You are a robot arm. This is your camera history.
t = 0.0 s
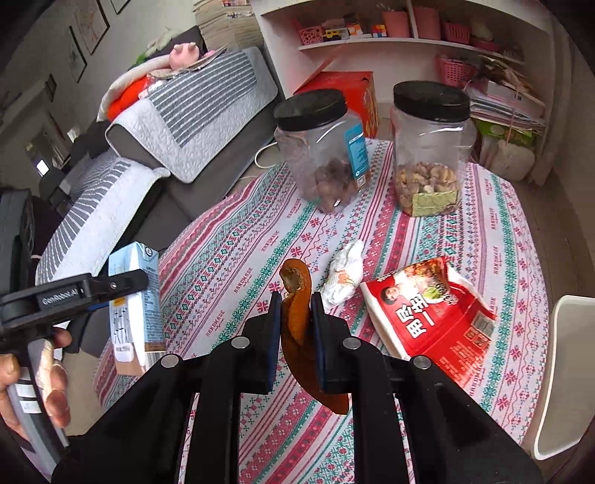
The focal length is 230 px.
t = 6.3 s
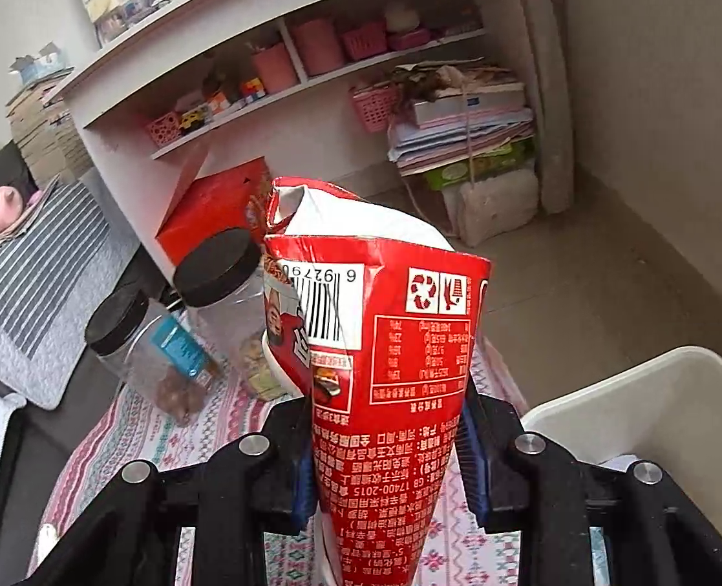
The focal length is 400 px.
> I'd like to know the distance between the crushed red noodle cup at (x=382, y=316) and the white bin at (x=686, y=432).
Approx. 0.426m
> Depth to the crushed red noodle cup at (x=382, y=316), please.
Approx. 0.074m
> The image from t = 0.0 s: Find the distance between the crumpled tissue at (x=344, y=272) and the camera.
Approx. 0.247m
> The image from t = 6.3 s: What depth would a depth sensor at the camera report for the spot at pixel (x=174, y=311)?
Approx. 1.150m
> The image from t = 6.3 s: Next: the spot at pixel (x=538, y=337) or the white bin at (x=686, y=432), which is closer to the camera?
The white bin at (x=686, y=432)
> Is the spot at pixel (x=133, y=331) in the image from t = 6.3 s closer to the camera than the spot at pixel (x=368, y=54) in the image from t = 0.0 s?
Yes
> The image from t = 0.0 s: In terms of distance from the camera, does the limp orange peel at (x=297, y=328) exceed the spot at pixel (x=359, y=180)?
No
